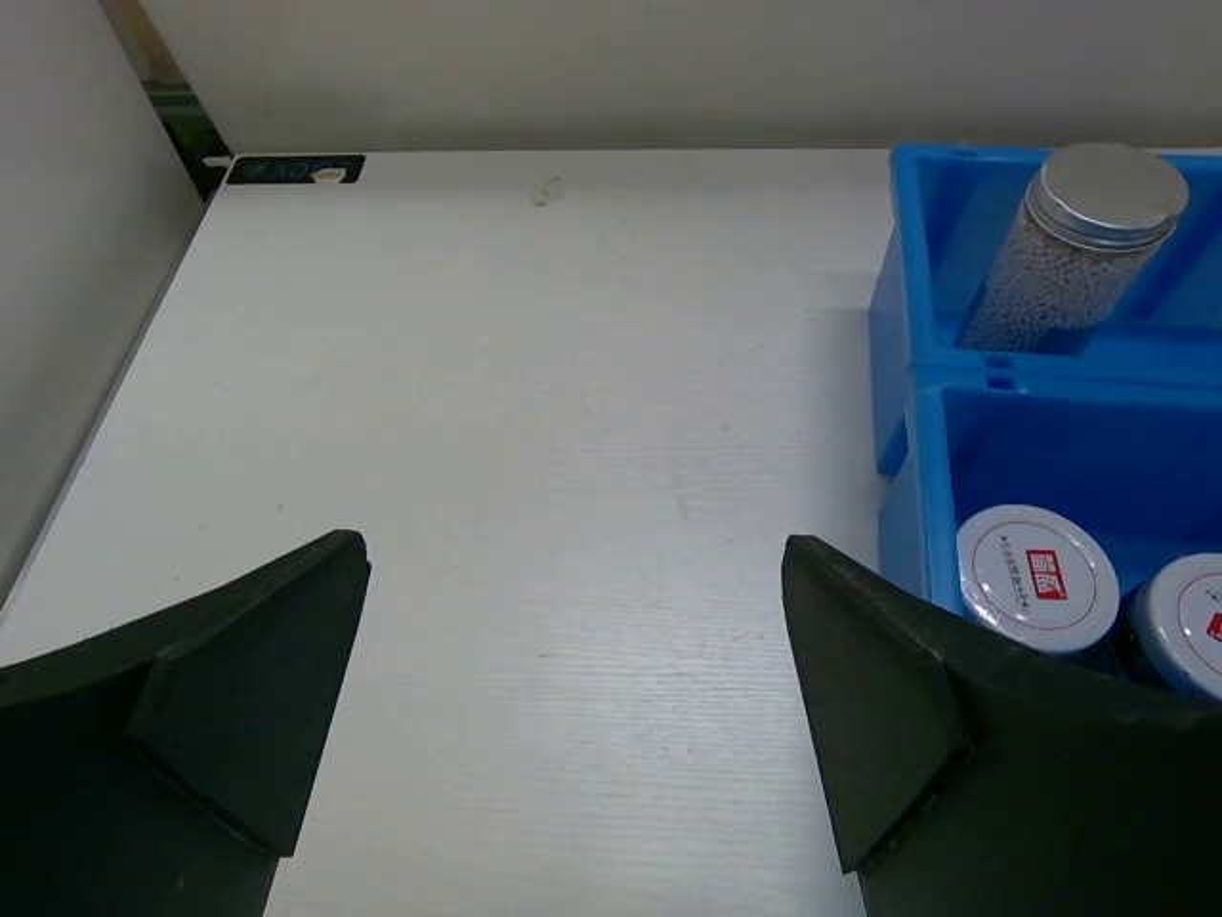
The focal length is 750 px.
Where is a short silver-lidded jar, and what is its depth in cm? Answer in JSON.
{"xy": [1100, 205], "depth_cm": 30.9}
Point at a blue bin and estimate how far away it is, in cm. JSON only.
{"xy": [957, 195], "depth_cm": 40.8}
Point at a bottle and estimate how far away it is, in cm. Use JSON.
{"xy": [1037, 581], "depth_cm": 28.3}
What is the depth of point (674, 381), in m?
0.466
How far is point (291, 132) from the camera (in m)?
0.610
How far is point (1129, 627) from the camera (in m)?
0.284
